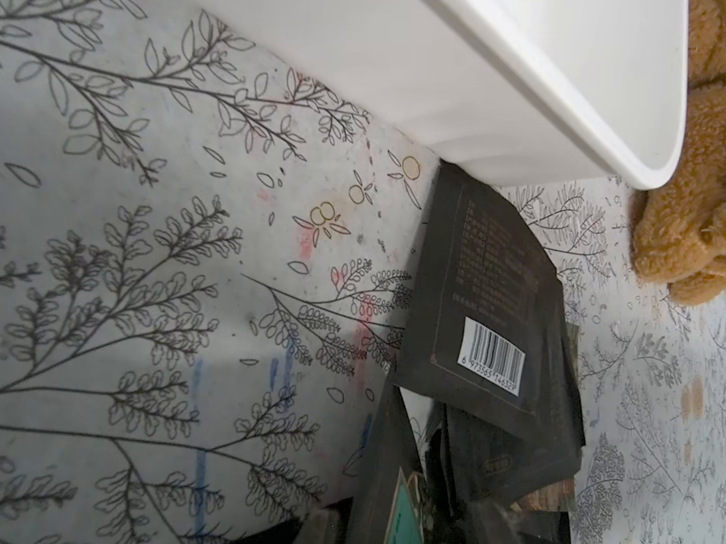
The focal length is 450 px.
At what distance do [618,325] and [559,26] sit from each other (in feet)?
0.579

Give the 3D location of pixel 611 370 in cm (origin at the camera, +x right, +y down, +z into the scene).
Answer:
(15.7, 5.8, 27.0)

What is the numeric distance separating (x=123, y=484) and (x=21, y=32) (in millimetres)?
86

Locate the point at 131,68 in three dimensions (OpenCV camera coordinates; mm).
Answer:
(-50, -42, 102)

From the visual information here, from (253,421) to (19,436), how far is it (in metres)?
0.047

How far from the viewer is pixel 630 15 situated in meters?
0.186

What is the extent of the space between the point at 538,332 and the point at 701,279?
0.240 meters

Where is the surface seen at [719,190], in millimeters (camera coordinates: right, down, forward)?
(232, -50, 274)

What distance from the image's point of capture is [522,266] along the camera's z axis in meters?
0.182

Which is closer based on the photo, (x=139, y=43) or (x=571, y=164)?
(x=139, y=43)

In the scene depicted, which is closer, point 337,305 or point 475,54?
point 475,54

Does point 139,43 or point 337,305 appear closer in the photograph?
point 139,43

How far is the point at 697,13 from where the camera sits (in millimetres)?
291

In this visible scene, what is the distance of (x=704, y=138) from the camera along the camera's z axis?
285 millimetres

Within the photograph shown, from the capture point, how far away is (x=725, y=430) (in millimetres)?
469

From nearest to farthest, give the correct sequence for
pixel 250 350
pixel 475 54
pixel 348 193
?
pixel 475 54 → pixel 250 350 → pixel 348 193

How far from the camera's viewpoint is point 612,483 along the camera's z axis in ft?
0.863

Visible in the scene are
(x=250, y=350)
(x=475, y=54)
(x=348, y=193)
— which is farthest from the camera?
(x=348, y=193)

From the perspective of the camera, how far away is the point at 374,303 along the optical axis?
0.475ft

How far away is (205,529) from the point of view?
0.108 metres

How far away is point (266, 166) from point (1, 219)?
5.6 cm

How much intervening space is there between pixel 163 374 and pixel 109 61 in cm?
6.4

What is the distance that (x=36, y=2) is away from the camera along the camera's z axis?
0.092 metres
